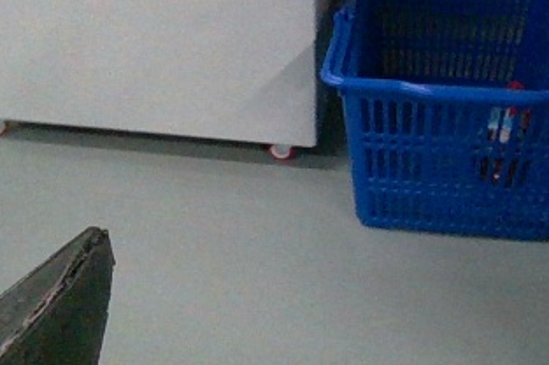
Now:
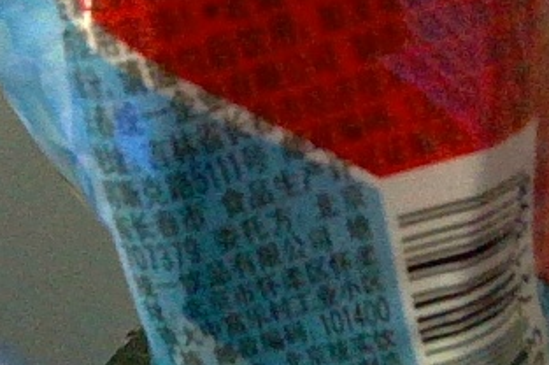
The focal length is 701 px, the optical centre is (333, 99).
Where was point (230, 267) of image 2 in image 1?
moved
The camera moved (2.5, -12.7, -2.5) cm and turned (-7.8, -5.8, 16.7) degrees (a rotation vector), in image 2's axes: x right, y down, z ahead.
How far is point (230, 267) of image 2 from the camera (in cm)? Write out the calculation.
Match in image 1: it moved, so can't triangulate
Estimated depth ≈ 6.1 cm
